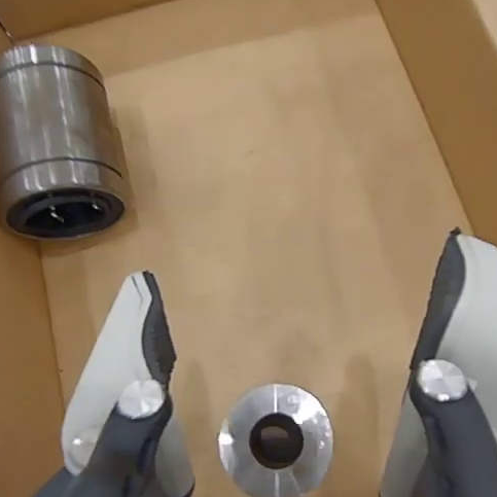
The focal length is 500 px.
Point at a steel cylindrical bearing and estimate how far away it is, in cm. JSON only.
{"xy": [55, 145], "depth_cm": 19.3}
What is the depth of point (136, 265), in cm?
23.3
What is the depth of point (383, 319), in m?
0.23
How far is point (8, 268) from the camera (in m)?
0.20
